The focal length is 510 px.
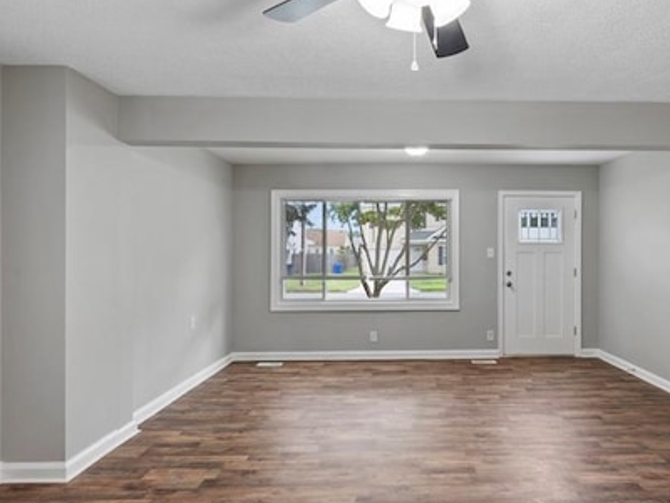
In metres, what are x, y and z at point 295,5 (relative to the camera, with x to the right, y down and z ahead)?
(-0.12, -0.82, 1.75)

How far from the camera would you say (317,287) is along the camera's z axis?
6394 mm

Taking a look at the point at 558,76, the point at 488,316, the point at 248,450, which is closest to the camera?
the point at 558,76

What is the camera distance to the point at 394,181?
614 centimetres

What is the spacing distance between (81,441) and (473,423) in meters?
2.60

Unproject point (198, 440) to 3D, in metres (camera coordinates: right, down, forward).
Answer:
(-0.93, 1.31, 3.72)

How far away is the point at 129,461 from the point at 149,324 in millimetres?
1214

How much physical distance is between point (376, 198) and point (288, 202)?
3.50 ft

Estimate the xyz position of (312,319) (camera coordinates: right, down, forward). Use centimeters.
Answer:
(-24, 81, 623)

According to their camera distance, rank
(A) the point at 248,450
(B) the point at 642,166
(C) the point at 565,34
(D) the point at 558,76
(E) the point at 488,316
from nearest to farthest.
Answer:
(C) the point at 565,34 → (D) the point at 558,76 → (A) the point at 248,450 → (B) the point at 642,166 → (E) the point at 488,316

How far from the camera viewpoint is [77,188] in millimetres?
3274

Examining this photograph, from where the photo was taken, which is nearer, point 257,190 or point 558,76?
point 558,76

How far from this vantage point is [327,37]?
2553 mm

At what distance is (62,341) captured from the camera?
3.16 meters

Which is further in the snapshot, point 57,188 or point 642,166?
point 642,166

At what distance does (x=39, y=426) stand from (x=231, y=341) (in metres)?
3.16

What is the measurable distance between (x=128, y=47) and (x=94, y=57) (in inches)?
11.7

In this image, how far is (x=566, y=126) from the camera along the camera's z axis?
3397mm

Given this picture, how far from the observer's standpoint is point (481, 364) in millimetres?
5685

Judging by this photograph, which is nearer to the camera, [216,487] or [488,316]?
[216,487]

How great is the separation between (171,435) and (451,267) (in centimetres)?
362

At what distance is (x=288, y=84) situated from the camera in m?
3.29

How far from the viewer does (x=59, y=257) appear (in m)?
3.17
